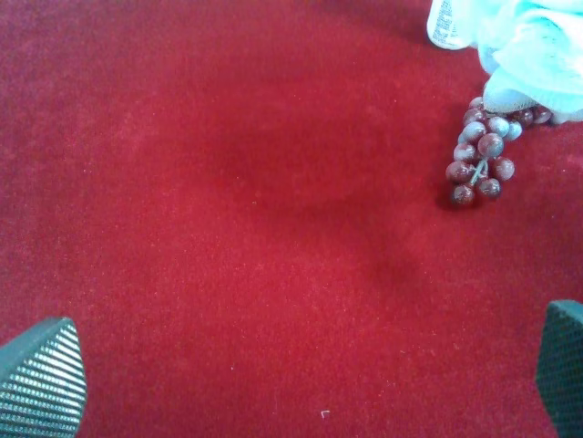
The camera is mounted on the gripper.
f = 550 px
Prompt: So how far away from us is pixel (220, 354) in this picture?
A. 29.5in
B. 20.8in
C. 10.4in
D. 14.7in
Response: D

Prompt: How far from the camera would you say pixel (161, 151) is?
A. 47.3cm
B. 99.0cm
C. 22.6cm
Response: A

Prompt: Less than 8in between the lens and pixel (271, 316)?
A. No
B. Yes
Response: A

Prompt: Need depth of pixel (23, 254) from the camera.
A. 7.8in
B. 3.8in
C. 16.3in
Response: C

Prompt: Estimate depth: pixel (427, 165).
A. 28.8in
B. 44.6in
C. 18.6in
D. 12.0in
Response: C

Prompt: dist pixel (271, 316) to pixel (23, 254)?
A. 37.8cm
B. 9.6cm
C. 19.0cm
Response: C

